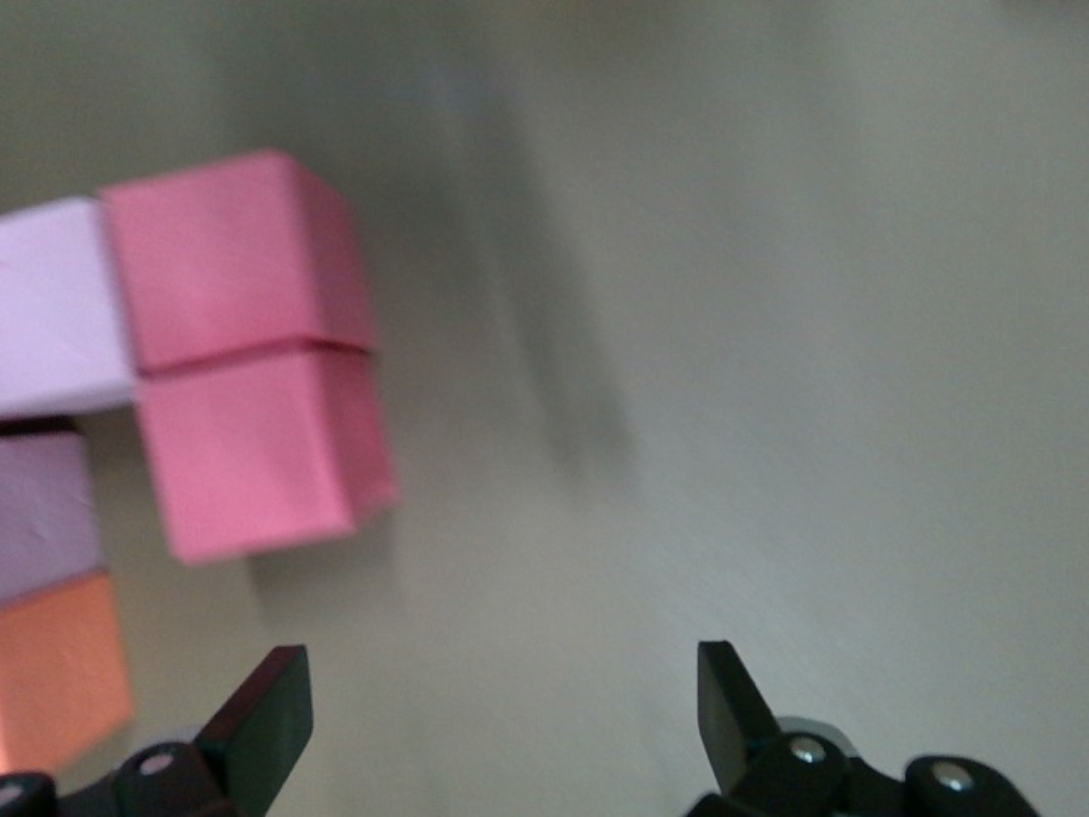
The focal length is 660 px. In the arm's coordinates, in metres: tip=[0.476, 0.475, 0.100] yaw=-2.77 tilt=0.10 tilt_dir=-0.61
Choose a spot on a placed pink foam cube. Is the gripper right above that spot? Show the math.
Placed pink foam cube: at (235, 247)
Where the gripper would land: (533, 549)
Offset right in the picture ≈ -0.088 m
Offset up in the picture ≈ 0.111 m
Picture right, in the arm's axes = (cos(yaw), sin(yaw)) = (cos(-2.77), sin(-2.77)) = (-0.932, -0.363)
Picture up, in the arm's axes = (-sin(yaw), cos(yaw)) = (0.363, -0.932)
Move = offset right * picture right + offset up * picture up = -0.088 * (-0.932, -0.363) + 0.111 * (0.363, -0.932) = (0.122, -0.072) m
Goal = tip + move = (0.476, 0.475) + (0.122, -0.072) = (0.598, 0.403) m
Distance to move = sqrt(0.122^2 + (-0.072)^2) = 0.142 m
Lined up (within 0.02 m)? 0.142 >= 0.02, so no
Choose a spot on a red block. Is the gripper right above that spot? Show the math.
Red block: at (266, 446)
Where the gripper would land: (533, 549)
Offset right in the picture ≈ -0.079 m
Offset up in the picture ≈ 0.048 m
Picture right, in the arm's axes = (cos(yaw), sin(yaw)) = (cos(-2.77), sin(-2.77)) = (-0.932, -0.363)
Picture up, in the arm's axes = (-sin(yaw), cos(yaw)) = (0.363, -0.932)
Move = offset right * picture right + offset up * picture up = -0.079 * (-0.932, -0.363) + 0.048 * (0.363, -0.932) = (0.091, -0.016) m
Goal = tip + move = (0.476, 0.475) + (0.091, -0.016) = (0.567, 0.459) m
Distance to move = sqrt(0.091^2 + (-0.016)^2) = 0.092 m
Lined up (within 0.02 m)? 0.092 >= 0.02, so no
